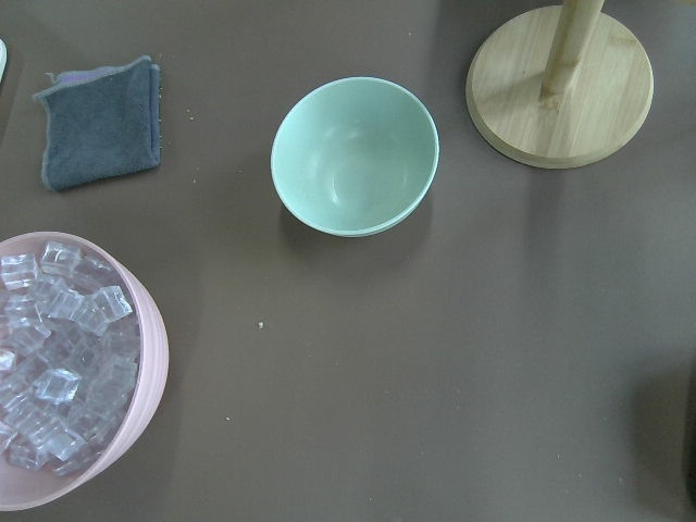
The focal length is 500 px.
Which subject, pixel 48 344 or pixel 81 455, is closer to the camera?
pixel 81 455

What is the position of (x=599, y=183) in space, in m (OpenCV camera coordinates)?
(0.205, -0.063, 0.412)

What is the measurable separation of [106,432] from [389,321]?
234 mm

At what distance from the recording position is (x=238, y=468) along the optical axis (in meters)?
0.412

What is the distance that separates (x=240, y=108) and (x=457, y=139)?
213 millimetres

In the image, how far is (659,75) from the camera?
0.424m

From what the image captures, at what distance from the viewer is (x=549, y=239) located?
16.09 inches

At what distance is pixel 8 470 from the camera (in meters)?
0.394

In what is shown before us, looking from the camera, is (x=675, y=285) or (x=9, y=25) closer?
(x=675, y=285)

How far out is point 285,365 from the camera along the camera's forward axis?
1.396ft

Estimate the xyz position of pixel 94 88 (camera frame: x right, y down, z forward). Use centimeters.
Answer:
(-26.6, -17.8, 52.4)

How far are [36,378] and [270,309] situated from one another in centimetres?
19.7

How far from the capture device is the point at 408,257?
0.428 m

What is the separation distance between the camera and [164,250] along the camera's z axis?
0.474 metres

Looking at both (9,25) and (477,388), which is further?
(9,25)

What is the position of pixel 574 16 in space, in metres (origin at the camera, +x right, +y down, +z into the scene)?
(0.152, -0.164, 0.339)

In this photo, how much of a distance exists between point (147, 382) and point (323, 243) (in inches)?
7.12

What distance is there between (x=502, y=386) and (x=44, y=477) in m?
0.361

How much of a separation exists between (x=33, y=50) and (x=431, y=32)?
1.465ft

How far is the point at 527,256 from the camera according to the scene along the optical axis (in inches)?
16.11

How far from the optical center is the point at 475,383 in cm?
39.3

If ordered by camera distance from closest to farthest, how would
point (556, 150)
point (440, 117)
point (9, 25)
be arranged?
point (556, 150), point (440, 117), point (9, 25)

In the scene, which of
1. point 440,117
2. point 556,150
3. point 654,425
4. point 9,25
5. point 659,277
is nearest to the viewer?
point 654,425
